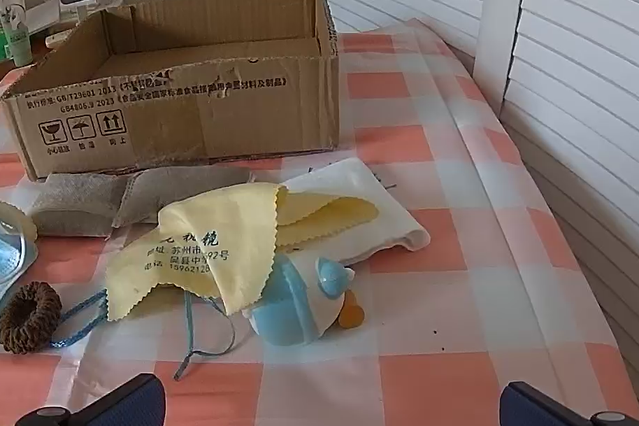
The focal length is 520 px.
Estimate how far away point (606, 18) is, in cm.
34.6
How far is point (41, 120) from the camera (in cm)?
32.7
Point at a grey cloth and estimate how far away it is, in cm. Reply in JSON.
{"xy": [159, 187], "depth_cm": 33.0}
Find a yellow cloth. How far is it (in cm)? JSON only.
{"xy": [213, 244], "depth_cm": 25.3}
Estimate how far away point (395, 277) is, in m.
0.29
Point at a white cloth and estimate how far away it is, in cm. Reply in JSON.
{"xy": [345, 178], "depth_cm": 33.9}
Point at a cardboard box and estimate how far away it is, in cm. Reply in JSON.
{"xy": [237, 73], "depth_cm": 32.7}
